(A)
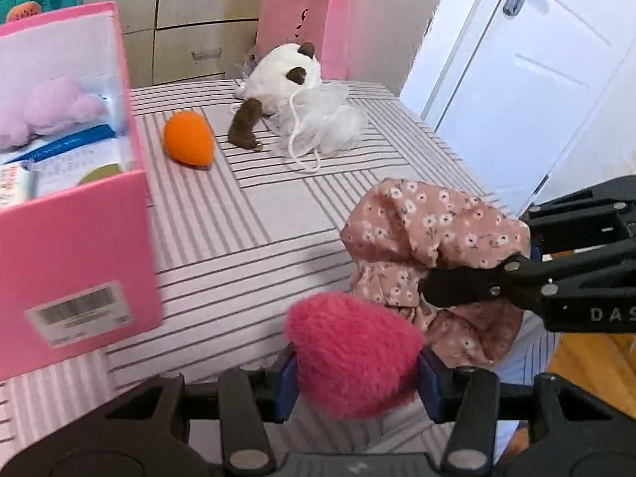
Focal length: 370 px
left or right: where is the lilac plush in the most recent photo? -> left
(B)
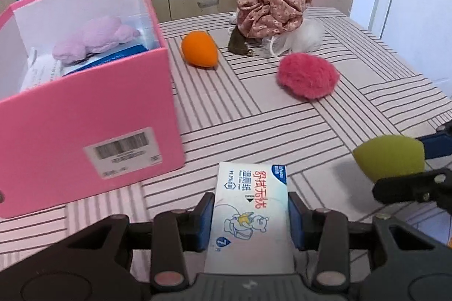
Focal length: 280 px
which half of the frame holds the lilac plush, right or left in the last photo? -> left
